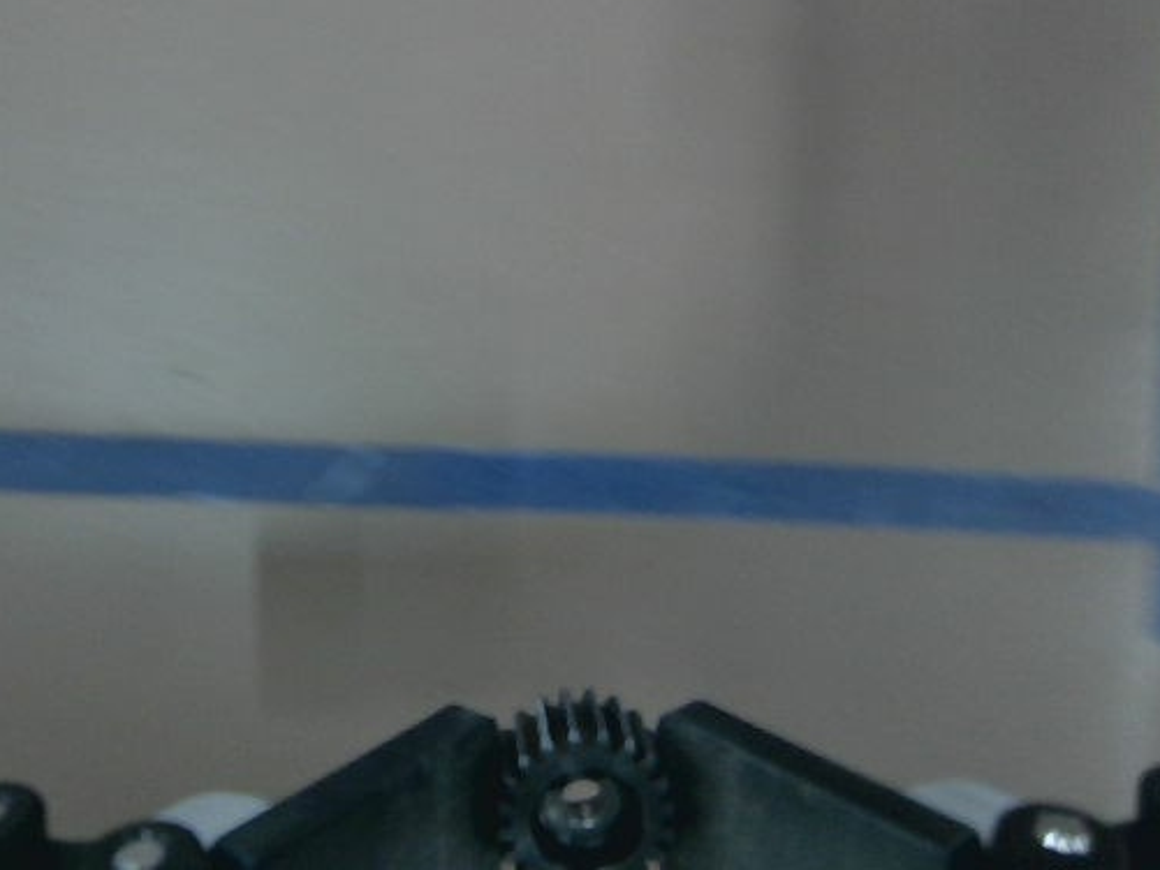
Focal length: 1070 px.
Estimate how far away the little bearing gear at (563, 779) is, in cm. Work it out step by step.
True size ≈ 1.8 cm
Edges: (503, 779), (665, 779)
Size in the image = 665 − 503 = 162 px
Depth = focal length × true size / size in the image = 1070 × 1.8 / 162 = 11.9 cm
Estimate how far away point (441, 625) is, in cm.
18.4
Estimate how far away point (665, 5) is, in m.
0.176
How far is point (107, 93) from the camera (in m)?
0.175
